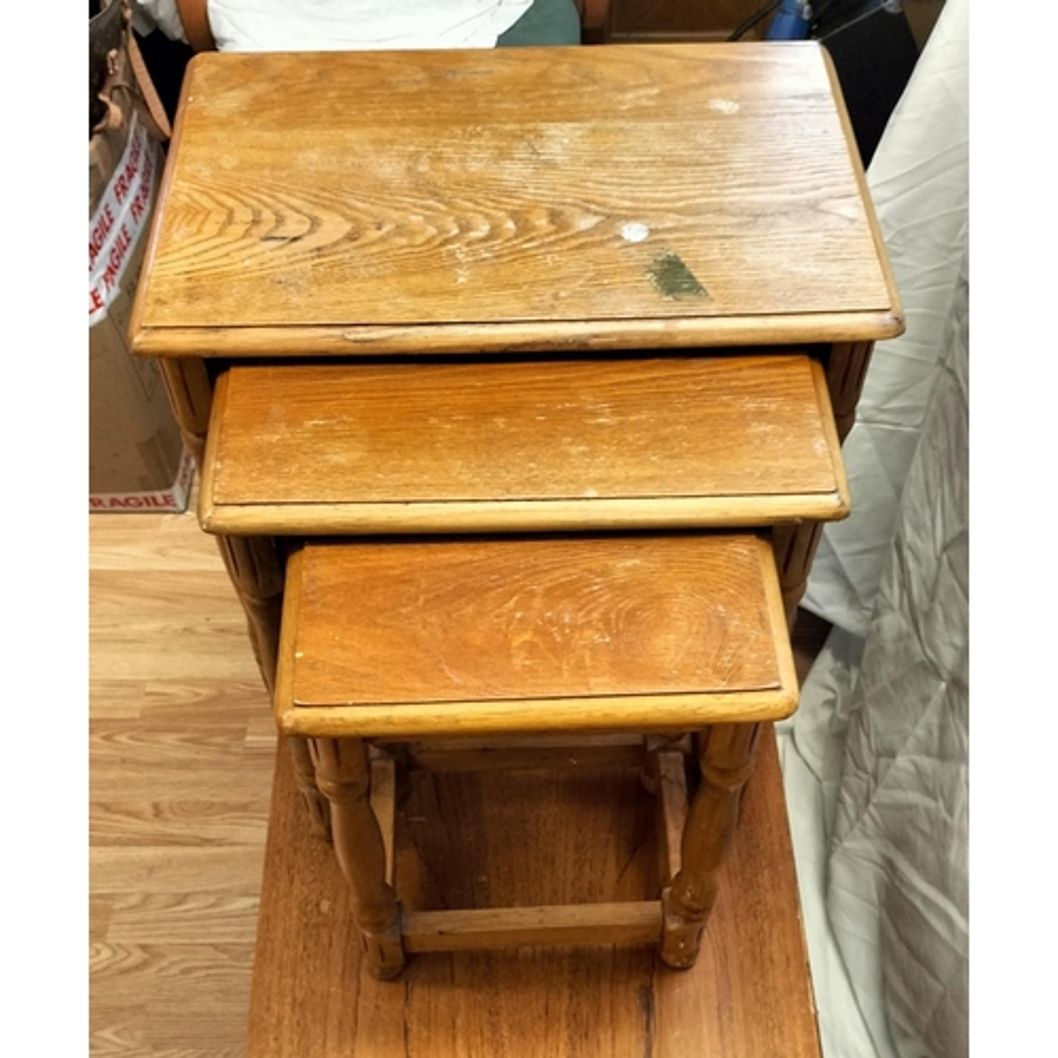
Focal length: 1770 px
Which of these is closer to the viewer: the wooden table located at <500, 252> or the cardboard box located at <119, 375>?
the wooden table
What's the camera depth reading for the turned wooden leg located at <265, 642>?
about 1.38 m
Distance to point <845, 578> exceeds distance to point <453, 532> by how much?
about 0.59 m
Depth-wise, which is further back, point <563, 263> or point <206, 777>?
point <206, 777>
